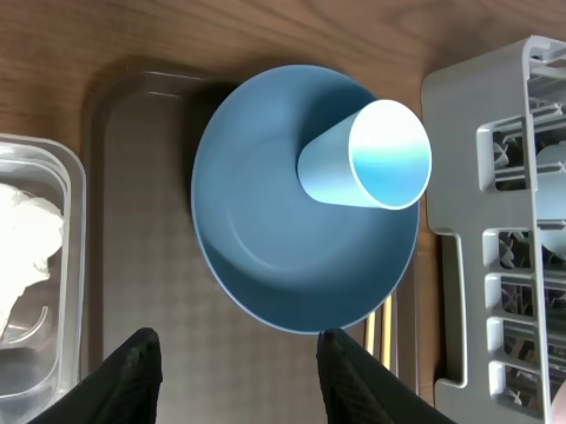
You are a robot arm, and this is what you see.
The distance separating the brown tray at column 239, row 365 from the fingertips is 9 in.
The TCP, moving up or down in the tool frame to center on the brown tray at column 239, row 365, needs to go 7 in down.
